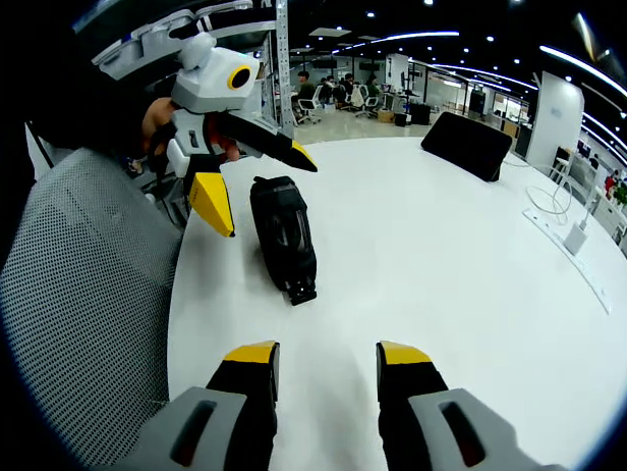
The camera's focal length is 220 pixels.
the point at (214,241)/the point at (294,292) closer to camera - The point at (294,292).
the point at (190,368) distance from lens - 0.136m.
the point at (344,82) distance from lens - 4.064m.
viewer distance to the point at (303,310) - 0.181m.
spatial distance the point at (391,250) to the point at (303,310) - 0.116m.
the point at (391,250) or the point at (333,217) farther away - The point at (333,217).
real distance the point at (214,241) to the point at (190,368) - 0.166m.
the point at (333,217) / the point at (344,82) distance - 5.221m.
